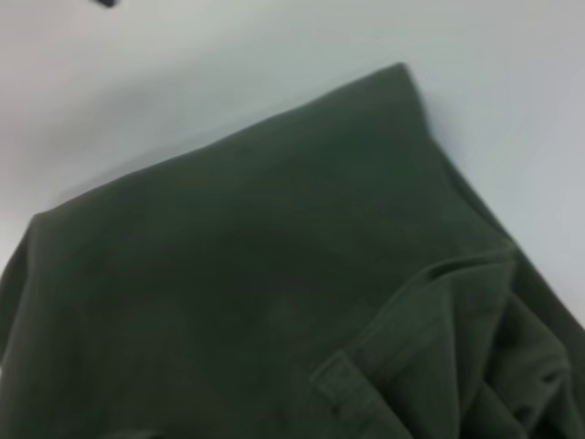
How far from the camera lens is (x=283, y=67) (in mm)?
349

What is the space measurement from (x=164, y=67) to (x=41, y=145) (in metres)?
0.09

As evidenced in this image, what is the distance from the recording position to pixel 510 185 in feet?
1.04

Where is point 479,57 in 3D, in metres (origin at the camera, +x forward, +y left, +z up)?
(0.353, -0.115, 0.104)

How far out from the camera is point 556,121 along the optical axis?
334mm

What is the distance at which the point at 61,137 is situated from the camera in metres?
0.33

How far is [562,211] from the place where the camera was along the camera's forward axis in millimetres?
311

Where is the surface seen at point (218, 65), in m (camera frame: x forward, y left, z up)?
(0.351, 0.050, 0.099)

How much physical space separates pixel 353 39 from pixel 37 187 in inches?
8.34

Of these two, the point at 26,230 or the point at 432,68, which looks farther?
the point at 432,68

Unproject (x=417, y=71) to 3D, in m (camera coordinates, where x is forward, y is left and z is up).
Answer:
(0.349, -0.075, 0.094)

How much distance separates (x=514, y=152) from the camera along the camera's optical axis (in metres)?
0.33

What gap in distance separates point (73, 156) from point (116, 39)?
88 millimetres

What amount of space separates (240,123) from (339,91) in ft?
0.20

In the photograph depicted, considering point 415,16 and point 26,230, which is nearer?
point 26,230

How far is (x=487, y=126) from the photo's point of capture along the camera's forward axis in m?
0.33

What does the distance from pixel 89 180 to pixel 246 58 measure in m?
0.12

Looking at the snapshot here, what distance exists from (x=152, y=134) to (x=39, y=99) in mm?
76

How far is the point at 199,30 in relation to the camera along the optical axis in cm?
36.3

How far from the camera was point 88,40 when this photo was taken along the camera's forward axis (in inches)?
14.16
